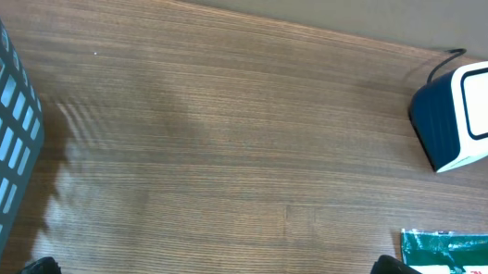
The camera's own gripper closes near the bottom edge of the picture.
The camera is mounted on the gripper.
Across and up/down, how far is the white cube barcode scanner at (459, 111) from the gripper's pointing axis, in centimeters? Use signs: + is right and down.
[29.0, 2.5]

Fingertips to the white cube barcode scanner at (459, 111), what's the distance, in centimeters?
40.4

